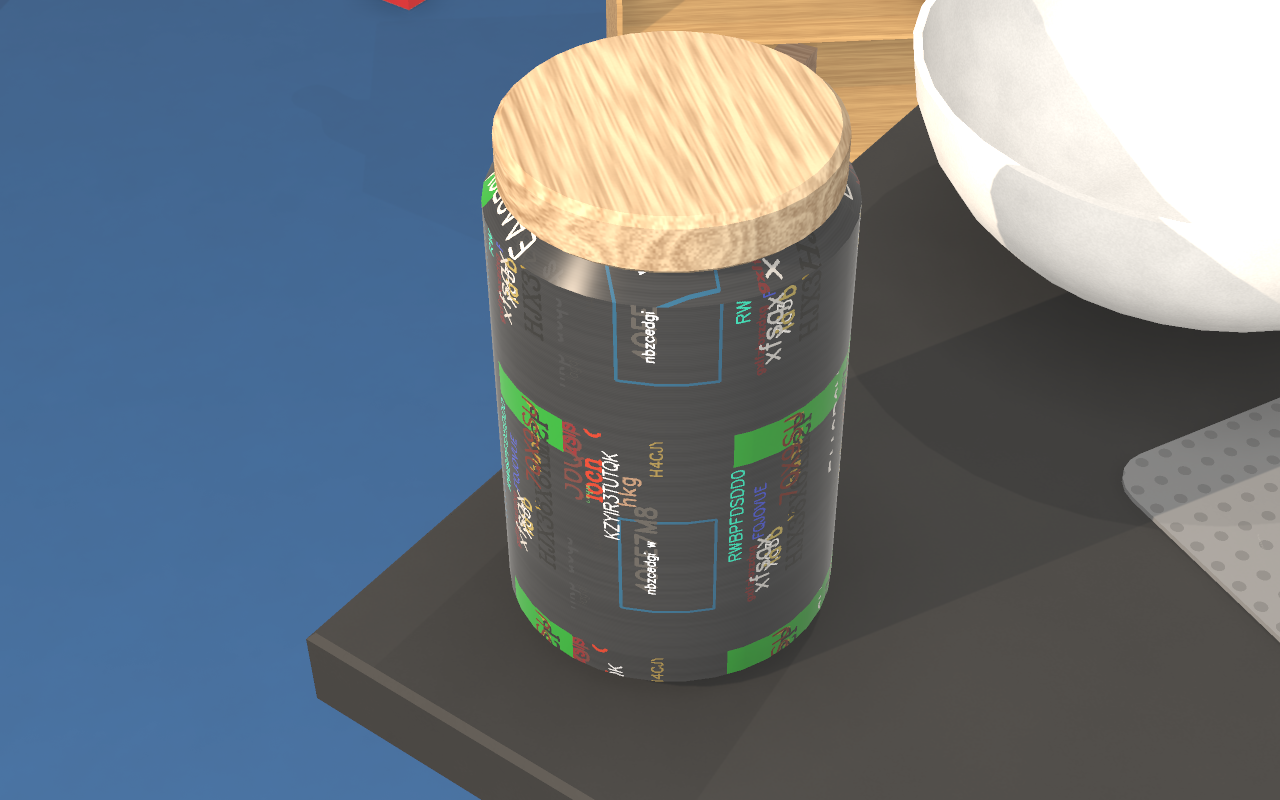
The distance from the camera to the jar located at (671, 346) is 16.1 inches.
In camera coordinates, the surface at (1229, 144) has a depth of 26.2 inches.
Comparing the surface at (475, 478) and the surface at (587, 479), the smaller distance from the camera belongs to the surface at (587, 479).
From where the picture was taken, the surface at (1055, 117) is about 26.1 inches away.
